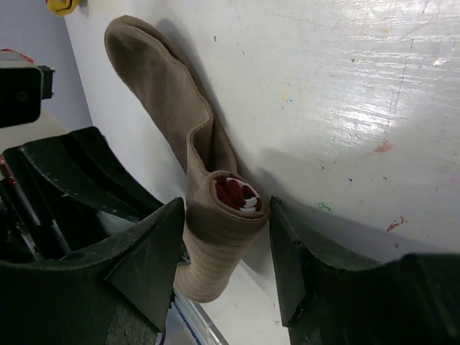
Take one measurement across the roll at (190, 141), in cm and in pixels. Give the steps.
Physical span ≈ 15.9 cm
Endpoints: (159, 32), (230, 277)
Span in the image = √((230 − 159)² + (277 − 32)²) = 255 px
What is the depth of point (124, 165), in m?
0.450
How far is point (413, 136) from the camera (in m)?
0.083
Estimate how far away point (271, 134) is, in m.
0.136
